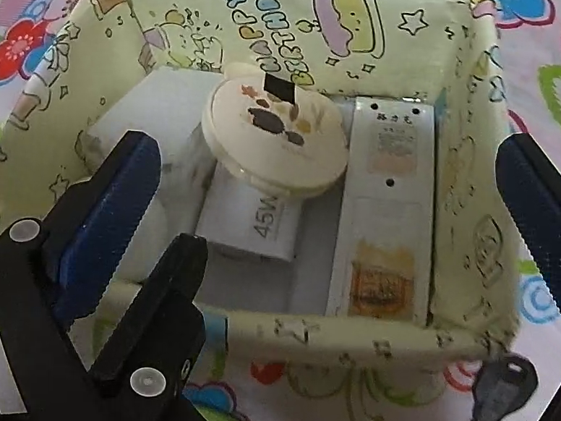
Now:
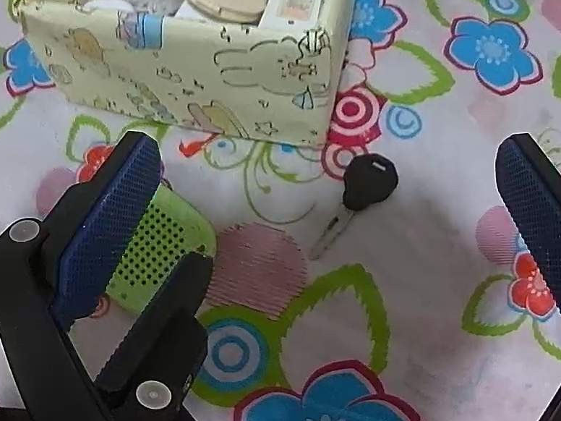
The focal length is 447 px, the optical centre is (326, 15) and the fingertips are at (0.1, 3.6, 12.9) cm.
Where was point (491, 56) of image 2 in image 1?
out of view
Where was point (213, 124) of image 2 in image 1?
[299, 356]
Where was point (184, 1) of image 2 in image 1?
[230, 178]
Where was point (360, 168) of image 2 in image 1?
[493, 377]
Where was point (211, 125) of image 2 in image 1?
[295, 355]
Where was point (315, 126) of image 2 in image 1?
[448, 351]
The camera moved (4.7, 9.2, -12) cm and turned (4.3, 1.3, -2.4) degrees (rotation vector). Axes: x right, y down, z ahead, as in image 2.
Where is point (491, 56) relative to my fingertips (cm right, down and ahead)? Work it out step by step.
Match in image 1: out of view, so can't triangulate
Estimated depth ≈ 33.1 cm
Right of the camera ≈ 12.9 cm
Down from the camera ≈ 3.2 cm
From the fingertips = (right, down, depth) - fingertips = (12.9, 3.2, 33.1) - (0.1, 3.6, 12.9) = (12.8, -0.4, 20.2) cm
Is that point where the fingertips would close? no
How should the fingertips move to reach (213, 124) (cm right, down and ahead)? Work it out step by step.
Match in image 1: (299, 356)
Lens distortion: too large to triangulate
Estimated depth ≈ 26.0 cm
Right of the camera ≈ -6.9 cm
Down from the camera ≈ 6.6 cm
From the fingertips = (right, down, depth) - fingertips = (-6.9, 6.6, 26.0) - (0.1, 3.6, 12.9) = (-7.0, 3.0, 13.1) cm
Is that point where the fingertips would close? no
